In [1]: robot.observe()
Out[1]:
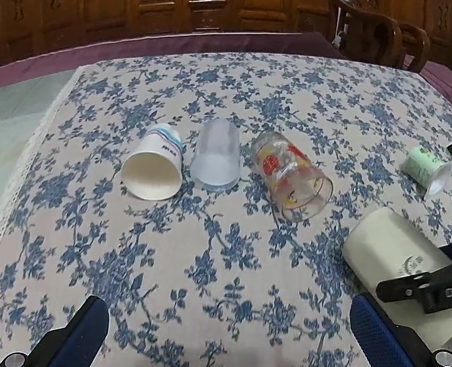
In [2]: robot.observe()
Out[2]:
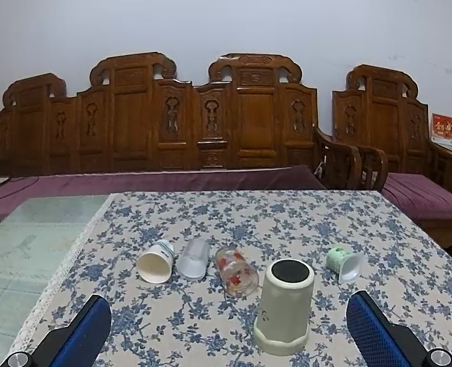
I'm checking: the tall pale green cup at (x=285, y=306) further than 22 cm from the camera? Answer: Yes
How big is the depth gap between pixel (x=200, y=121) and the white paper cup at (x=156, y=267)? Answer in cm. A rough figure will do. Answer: 108 cm
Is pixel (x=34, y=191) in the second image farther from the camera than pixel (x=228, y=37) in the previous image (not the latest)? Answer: Yes
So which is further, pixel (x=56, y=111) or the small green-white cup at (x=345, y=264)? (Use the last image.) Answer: Pixel (x=56, y=111)
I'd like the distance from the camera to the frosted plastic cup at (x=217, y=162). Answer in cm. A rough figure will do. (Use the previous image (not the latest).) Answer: 36 cm
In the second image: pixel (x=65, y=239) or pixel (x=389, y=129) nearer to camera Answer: Pixel (x=65, y=239)
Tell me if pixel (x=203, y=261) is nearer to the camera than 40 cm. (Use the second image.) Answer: No
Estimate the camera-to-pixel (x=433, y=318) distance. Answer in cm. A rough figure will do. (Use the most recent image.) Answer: 43 cm
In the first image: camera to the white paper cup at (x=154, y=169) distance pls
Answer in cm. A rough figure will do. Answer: 33 cm
